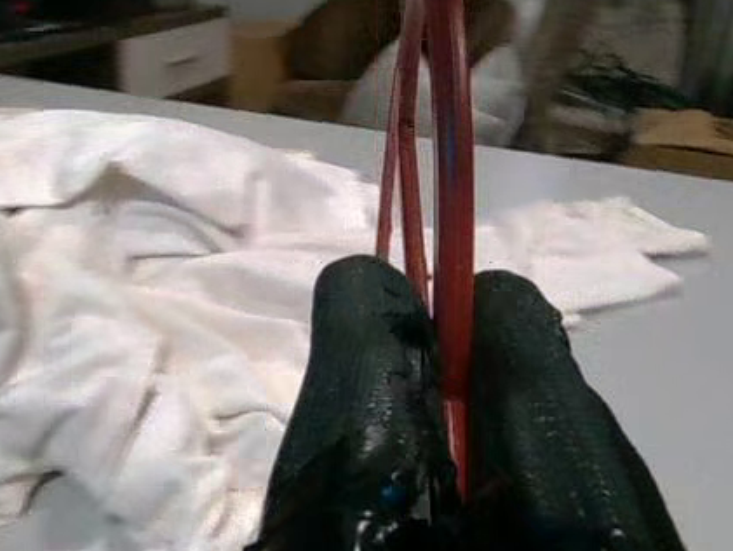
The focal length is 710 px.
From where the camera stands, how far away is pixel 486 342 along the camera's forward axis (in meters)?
0.08

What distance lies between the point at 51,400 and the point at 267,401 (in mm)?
96

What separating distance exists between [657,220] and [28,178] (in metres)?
0.46

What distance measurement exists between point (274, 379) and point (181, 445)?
0.07 m

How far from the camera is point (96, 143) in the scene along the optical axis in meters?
0.40

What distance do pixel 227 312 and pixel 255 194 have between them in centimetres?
8.5

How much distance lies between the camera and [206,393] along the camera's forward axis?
13.62 inches

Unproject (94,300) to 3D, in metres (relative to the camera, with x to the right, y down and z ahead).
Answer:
(-0.132, 0.012, 0.347)

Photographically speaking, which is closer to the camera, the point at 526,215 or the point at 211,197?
the point at 211,197

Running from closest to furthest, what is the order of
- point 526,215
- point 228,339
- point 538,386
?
point 538,386 → point 228,339 → point 526,215

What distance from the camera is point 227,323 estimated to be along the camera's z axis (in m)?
0.39

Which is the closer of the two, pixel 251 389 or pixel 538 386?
pixel 538 386

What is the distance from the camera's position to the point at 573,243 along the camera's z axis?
52.7 cm

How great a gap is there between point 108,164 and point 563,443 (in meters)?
0.37

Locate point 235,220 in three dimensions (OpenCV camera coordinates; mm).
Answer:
(-78, -33, 424)

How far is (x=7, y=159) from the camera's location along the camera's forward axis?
36.9cm

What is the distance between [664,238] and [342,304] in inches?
20.09

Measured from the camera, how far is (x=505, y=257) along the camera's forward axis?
1.612ft

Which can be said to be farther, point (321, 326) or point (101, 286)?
point (101, 286)

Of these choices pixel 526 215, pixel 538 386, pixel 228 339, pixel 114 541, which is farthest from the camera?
pixel 526 215

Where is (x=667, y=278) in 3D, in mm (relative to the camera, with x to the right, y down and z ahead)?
(208, 2, 488)

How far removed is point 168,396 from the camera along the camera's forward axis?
1.051 ft

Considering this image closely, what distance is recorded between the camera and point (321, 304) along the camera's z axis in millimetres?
87
